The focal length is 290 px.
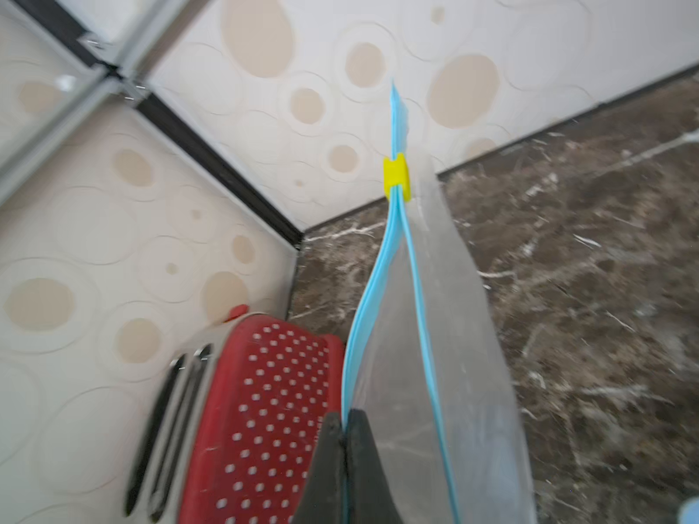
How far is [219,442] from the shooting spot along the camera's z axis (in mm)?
265

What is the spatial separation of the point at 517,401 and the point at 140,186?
22.90 inches

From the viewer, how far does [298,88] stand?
1.540ft

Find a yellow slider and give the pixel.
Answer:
(395, 177)

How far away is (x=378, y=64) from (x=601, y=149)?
0.324 m

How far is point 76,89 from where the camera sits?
15.27 inches

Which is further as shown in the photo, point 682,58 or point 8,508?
point 682,58

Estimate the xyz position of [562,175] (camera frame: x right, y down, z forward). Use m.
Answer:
(0.292, -0.111, 0.409)

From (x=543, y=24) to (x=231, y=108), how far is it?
18.67 inches

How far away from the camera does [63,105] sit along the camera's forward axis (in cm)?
36.9

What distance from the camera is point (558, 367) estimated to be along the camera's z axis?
308mm

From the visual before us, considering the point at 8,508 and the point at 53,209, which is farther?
the point at 53,209

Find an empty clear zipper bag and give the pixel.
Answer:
[440,363]

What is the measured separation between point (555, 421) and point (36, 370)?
54.0cm

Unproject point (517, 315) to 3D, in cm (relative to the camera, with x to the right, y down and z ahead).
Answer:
(19.9, 6.0, 35.1)

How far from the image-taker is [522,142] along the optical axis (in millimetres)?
484

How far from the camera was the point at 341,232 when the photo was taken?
0.613 meters

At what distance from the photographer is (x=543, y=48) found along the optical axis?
412 millimetres

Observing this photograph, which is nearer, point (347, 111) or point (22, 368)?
point (22, 368)
